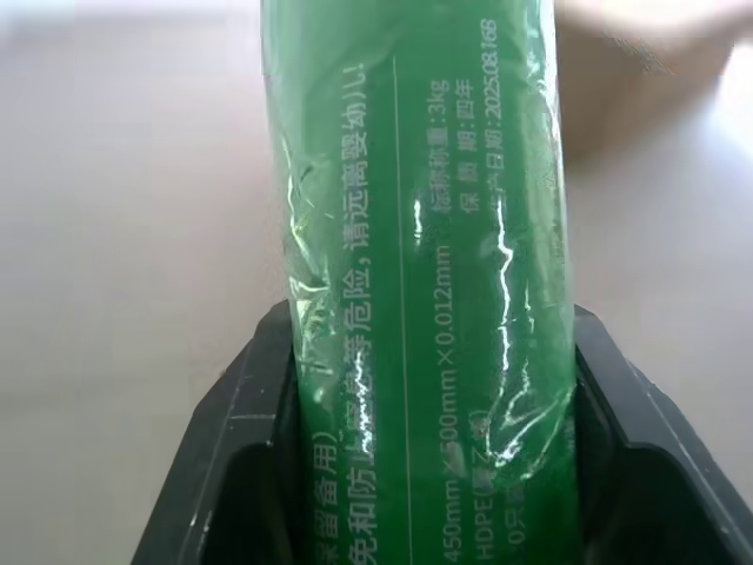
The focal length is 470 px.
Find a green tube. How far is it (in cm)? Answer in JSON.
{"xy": [414, 118], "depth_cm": 6.0}
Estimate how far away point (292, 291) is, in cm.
6.8
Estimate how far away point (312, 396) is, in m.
0.063
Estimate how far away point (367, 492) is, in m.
0.059
